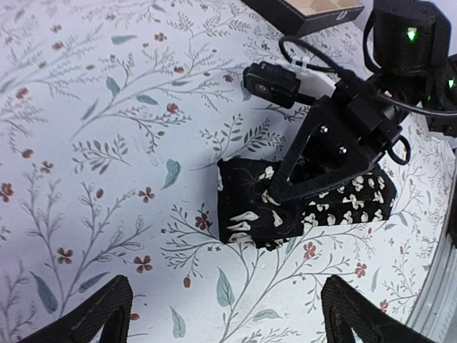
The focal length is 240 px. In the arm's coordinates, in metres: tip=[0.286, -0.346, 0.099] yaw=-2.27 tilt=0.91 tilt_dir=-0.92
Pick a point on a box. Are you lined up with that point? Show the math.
Box: pixel (298, 18)
Spot straight below the gripper: (196, 283)
Gap right in the picture ≈ 0.122 m
Gap up in the picture ≈ 0.333 m
Picture right, in the arm's axes = (cos(yaw), sin(yaw)) = (cos(-2.27), sin(-2.27)) = (-0.644, -0.765)
Picture up, in the arm's axes = (-sin(yaw), cos(yaw)) = (0.765, -0.644)
Move = gap right × picture right + gap up × picture up = 0.122 × (-0.644, -0.765) + 0.333 × (0.765, -0.644) = (0.176, -0.308) m
Target = tip + move = (0.286, -0.346) + (0.176, -0.308) = (0.462, -0.654) m
Distance to move = √(0.176² + (-0.308)²) = 0.355 m
Lined up (within 0.02 m)? 0.355 ≥ 0.02, so no
